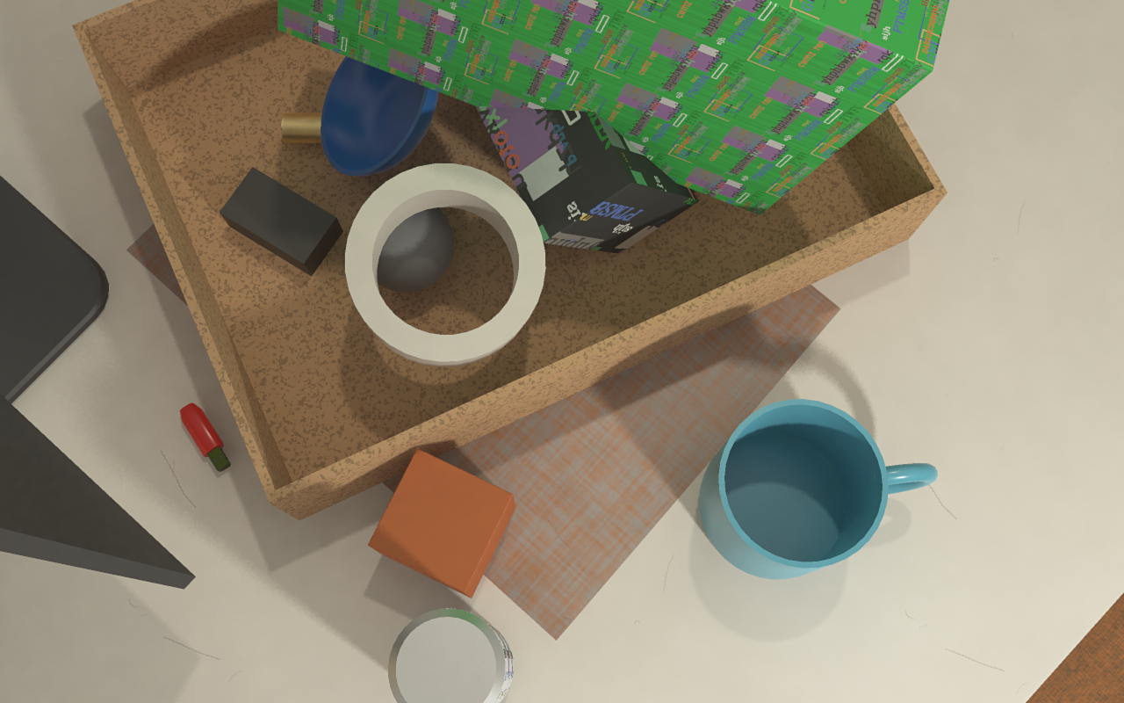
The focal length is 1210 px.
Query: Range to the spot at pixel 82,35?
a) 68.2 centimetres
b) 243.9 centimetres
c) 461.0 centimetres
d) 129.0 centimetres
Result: a)
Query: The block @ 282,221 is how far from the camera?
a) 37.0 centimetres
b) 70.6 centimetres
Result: b)
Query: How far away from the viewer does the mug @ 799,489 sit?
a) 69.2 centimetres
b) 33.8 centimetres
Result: a)
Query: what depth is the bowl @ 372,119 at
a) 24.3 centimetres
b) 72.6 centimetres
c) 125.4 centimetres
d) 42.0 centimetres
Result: b)
